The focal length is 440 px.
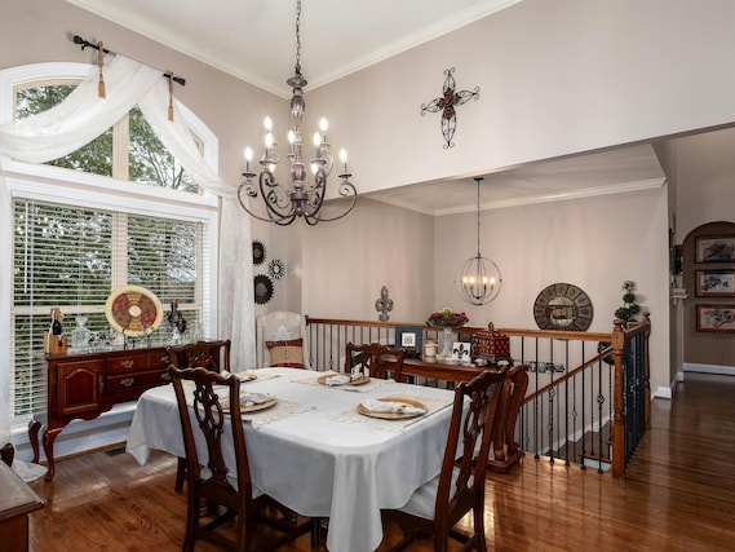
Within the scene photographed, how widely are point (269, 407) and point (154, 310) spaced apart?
86.3 inches

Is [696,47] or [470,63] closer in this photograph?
[696,47]

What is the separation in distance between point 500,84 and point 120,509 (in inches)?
164

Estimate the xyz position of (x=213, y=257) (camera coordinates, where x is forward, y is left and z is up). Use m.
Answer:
(4.63, 1.58, 0.18)

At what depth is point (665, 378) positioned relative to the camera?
561cm

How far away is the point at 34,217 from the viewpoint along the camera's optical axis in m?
3.56

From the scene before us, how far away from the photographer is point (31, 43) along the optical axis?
3.48 m

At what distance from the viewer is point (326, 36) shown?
428 cm

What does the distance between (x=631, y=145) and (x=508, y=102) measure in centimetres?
102

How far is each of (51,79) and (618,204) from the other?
21.2 feet

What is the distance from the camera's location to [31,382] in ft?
11.7

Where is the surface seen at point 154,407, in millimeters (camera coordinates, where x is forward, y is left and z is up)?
(2558, 1207, -749)

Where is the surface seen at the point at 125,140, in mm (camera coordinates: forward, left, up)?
(4114, 2196, 1234)

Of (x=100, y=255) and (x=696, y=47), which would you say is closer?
(x=696, y=47)

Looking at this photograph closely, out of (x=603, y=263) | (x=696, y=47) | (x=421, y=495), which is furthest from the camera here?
(x=603, y=263)

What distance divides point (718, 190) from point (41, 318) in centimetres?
867

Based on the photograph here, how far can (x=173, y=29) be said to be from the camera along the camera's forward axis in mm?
4157

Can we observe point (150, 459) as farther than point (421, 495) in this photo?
Yes

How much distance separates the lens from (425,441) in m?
2.01

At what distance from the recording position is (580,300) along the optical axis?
6.34 meters

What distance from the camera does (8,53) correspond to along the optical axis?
3.38 meters

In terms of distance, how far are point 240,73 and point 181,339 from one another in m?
2.90

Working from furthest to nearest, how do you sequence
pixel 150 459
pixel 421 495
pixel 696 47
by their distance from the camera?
pixel 150 459, pixel 696 47, pixel 421 495
